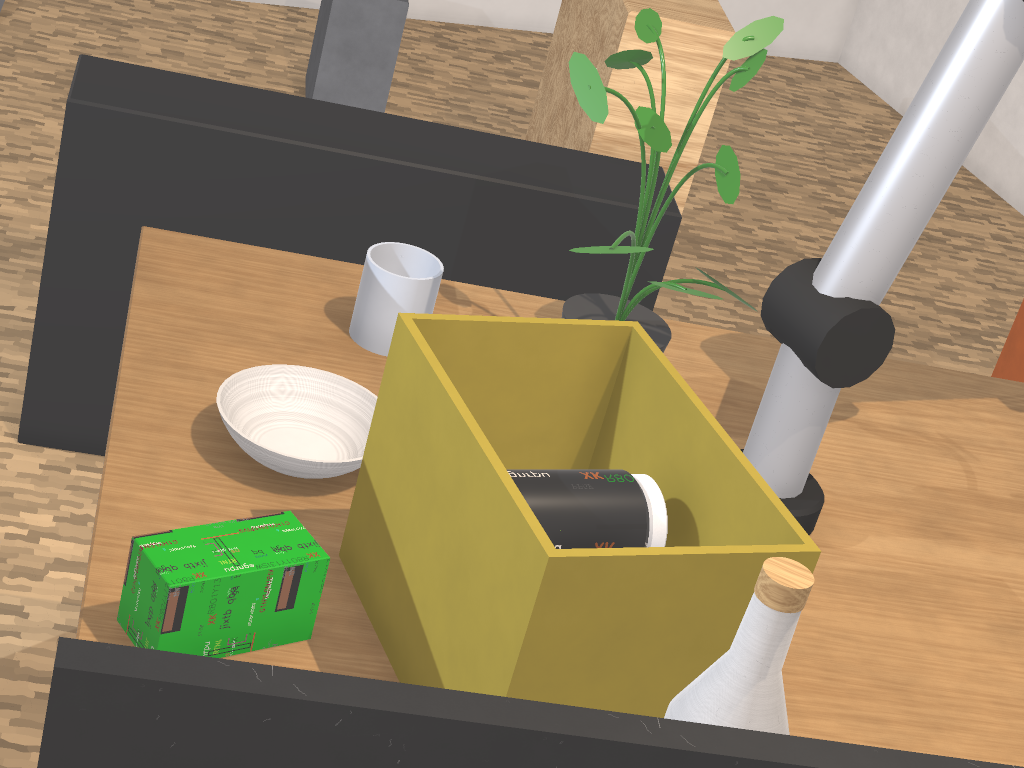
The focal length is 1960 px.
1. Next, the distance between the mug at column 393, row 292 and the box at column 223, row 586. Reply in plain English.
Close to 0.51 m.
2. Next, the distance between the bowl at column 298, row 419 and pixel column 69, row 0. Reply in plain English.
Close to 3.10 m.
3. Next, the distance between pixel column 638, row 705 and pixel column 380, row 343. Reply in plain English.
Close to 0.62 m.
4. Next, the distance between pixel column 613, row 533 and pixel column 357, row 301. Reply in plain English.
Close to 0.54 m.
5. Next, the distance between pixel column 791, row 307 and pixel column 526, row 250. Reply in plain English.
Close to 1.21 m.
